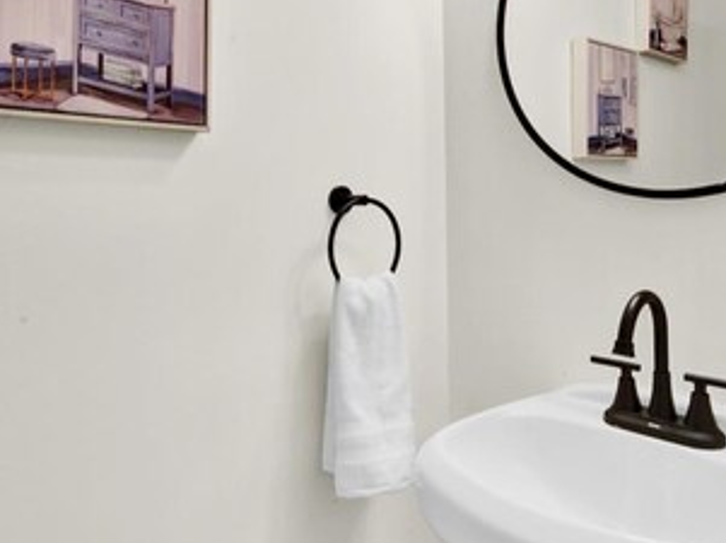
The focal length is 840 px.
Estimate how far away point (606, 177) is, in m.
1.23
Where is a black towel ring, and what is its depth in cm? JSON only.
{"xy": [346, 208], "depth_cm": 122.1}
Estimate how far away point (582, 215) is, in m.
1.26
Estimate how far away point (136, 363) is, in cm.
102.8
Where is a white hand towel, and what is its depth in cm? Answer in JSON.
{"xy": [367, 392], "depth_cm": 117.9}
